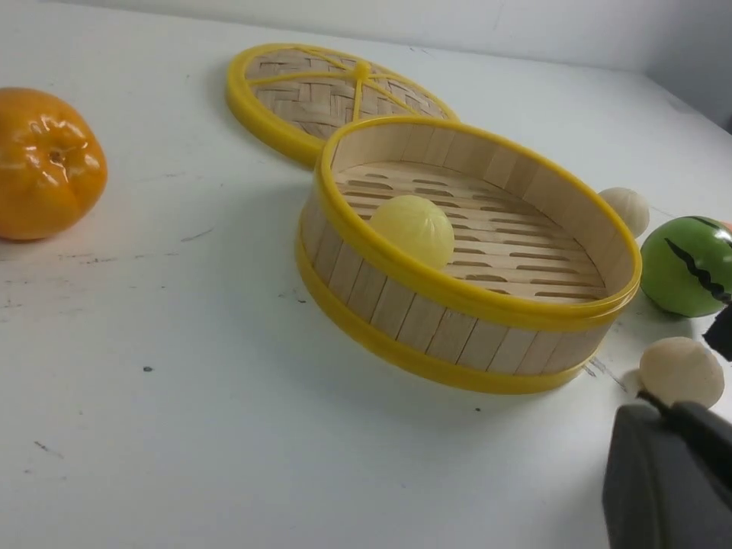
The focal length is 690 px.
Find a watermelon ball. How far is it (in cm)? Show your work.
Location: (694, 260)
Edges: (692, 316), (695, 216)
Size in the image = sqrt((695 - 692)^2 + (316 - 216)^2) = 100 px
Real size ≈ 7.4 cm
Distance = focal length * real size / size in the image = 690 * 7.4 / 100 = 51.1 cm
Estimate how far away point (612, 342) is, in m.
0.482
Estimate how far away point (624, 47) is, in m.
1.074
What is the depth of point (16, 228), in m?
0.353
